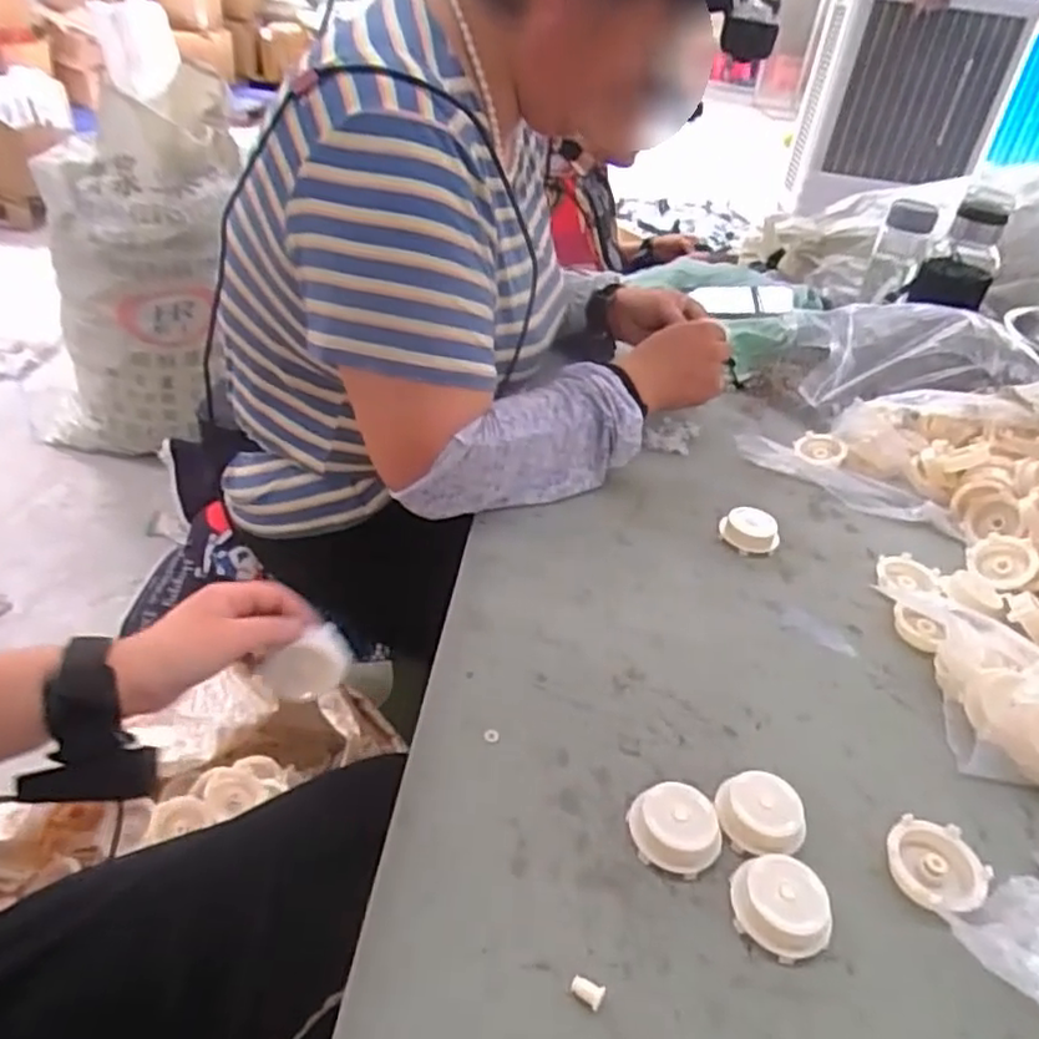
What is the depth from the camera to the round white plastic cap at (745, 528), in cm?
71.0
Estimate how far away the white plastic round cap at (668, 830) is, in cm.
44.8
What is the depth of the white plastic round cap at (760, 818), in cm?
46.5
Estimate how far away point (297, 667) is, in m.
0.517
